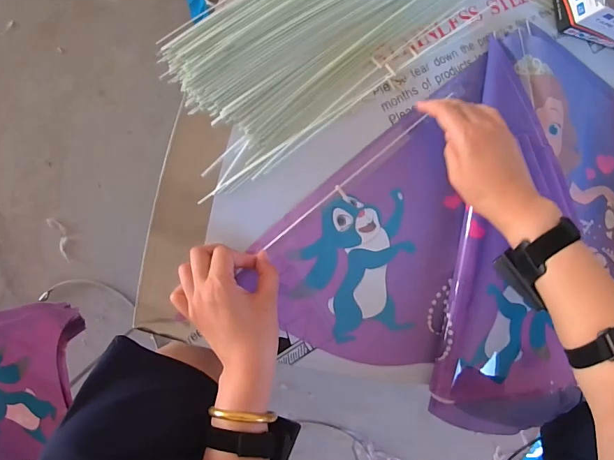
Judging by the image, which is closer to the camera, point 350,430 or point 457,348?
point 457,348

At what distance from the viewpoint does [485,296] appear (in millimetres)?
452

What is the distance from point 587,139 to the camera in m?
0.473

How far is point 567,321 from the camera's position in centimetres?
31.6

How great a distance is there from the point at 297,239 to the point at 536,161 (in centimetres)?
29.0

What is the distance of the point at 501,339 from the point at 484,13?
1.355 feet

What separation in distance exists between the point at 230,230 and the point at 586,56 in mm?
530

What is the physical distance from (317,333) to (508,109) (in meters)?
0.333

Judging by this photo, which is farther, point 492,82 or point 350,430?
point 350,430

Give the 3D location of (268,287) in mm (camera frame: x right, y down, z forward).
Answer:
(-38, 55, 414)

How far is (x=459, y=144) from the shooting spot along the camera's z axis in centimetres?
37.2

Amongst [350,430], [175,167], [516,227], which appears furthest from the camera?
[350,430]

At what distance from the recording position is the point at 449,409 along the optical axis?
0.464m

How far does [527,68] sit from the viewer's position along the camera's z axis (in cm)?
45.2

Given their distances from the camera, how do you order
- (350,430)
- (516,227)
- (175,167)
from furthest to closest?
1. (350,430)
2. (175,167)
3. (516,227)

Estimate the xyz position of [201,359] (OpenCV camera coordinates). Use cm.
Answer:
(-12.3, 14.6, 46.6)

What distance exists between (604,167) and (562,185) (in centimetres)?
10.4

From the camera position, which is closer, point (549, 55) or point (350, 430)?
point (549, 55)

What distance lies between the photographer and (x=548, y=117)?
457 mm

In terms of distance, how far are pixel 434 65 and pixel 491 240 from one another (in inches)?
8.45

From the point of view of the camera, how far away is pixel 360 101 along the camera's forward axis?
1.484 feet

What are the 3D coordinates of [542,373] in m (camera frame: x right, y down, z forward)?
(0.297, 0.189, 0.473)

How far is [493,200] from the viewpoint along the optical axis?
14.10 inches
